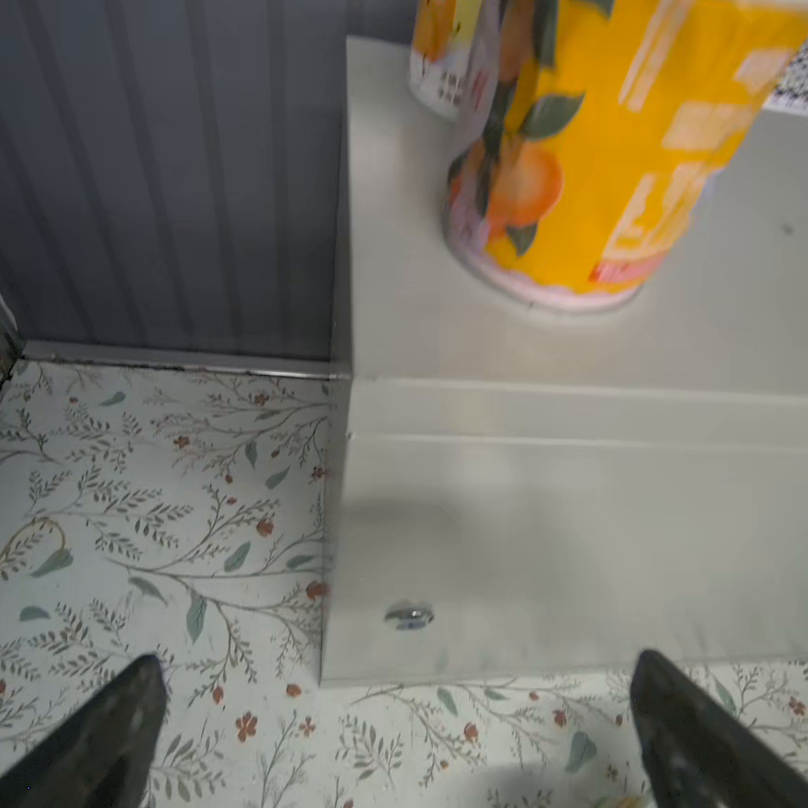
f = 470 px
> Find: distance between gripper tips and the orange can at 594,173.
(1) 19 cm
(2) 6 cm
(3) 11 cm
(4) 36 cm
3
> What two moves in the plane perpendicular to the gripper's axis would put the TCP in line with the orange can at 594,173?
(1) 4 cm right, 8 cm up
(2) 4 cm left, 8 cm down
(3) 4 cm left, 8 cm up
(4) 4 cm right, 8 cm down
1
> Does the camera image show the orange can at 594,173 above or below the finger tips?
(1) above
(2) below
1
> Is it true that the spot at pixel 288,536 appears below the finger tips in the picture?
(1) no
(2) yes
1
